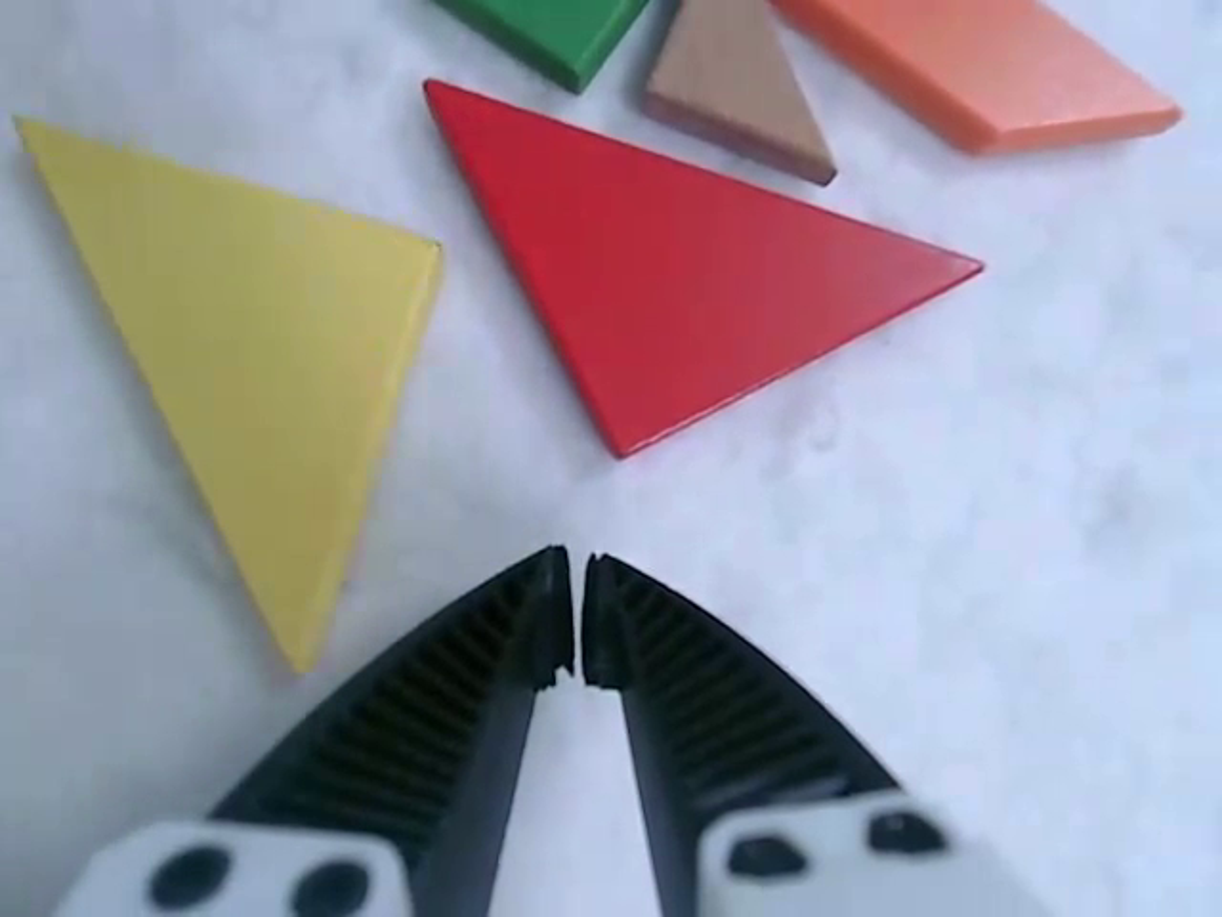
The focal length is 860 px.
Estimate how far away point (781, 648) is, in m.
0.14
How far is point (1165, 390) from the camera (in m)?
0.14
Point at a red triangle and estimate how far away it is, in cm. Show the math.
Location: (688, 287)
Edges: (612, 451), (706, 170)
Apparent size = sqrt((706 - 612)**2 + (451 - 170)**2) = 296 px
Actual size ~ 4.7 cm
Depth = focal length * actual size / apparent size = 860 * 4.7 / 296 = 13.7 cm
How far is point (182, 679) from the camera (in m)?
0.13
